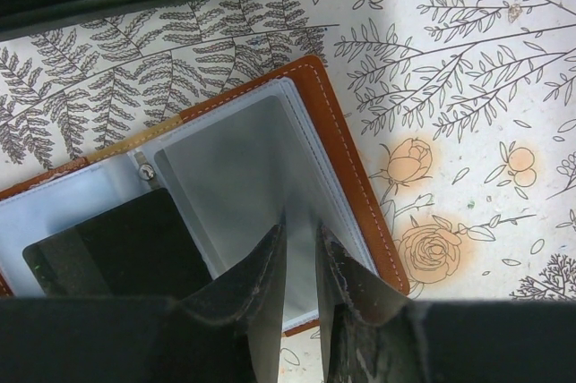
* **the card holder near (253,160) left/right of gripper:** left
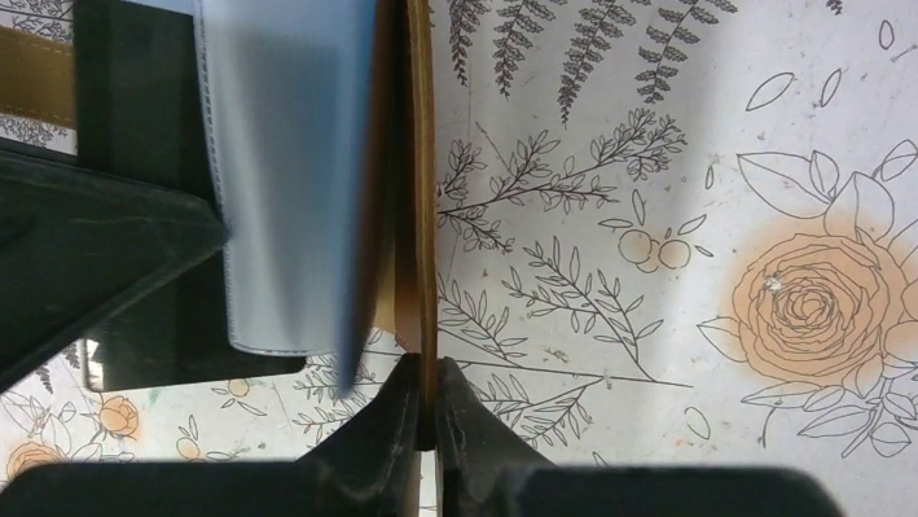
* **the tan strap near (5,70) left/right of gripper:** left
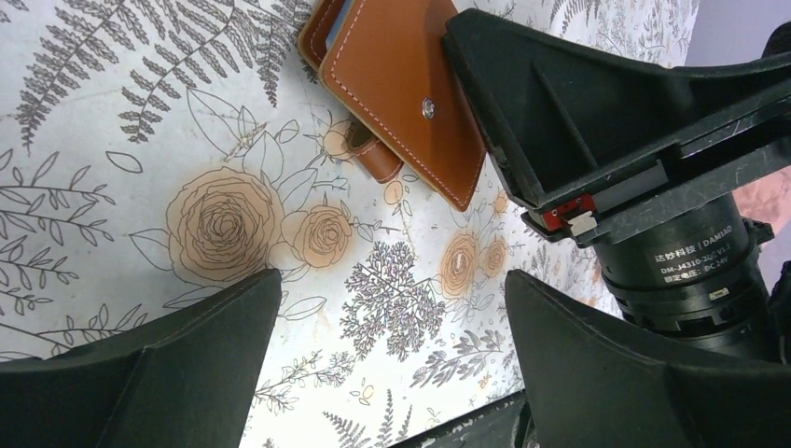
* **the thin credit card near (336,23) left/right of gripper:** left
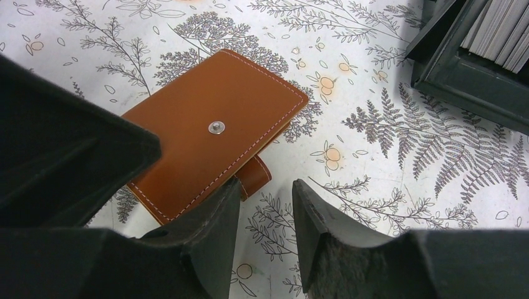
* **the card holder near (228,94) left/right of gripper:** left
